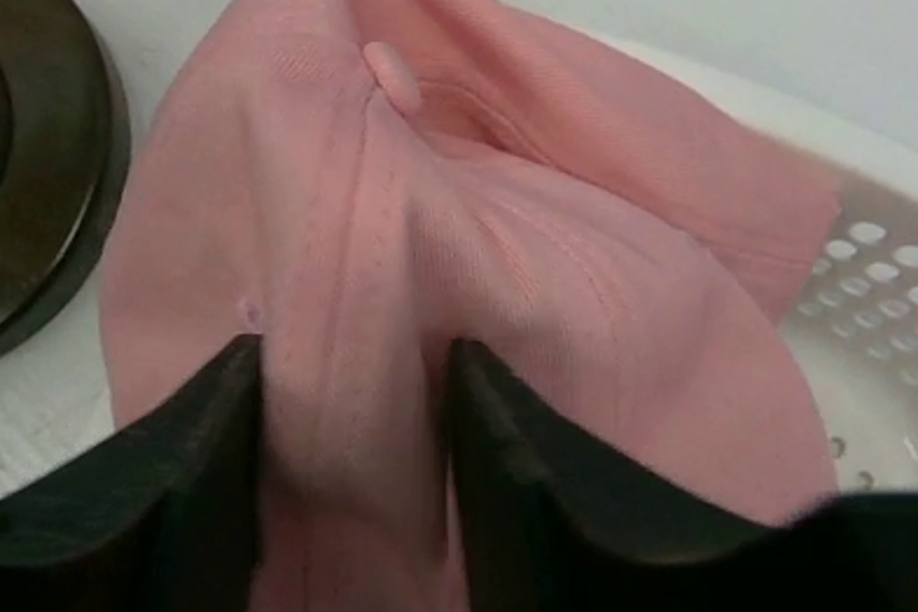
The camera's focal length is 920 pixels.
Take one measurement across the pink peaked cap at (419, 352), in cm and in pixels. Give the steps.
True size ≈ 13.3 cm
Edge pixels: (106, 352), (788, 352)
Size in pixels = 788 − 106 = 682 px
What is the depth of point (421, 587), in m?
0.142
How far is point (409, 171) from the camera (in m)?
0.140
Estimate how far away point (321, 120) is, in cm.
14.4
